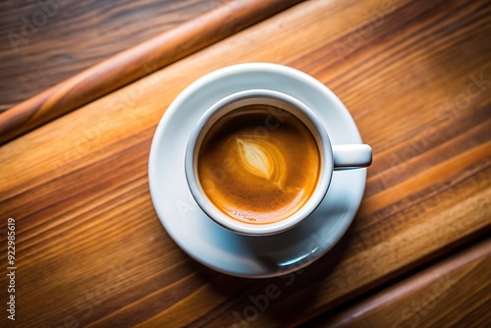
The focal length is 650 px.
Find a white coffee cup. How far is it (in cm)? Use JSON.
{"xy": [318, 133], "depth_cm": 35.9}
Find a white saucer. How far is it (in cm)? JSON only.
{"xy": [215, 235], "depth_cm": 38.4}
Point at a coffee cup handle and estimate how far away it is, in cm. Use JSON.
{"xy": [352, 156], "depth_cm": 35.5}
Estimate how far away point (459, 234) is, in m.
0.406
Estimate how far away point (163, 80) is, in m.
0.409
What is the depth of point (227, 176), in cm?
38.3
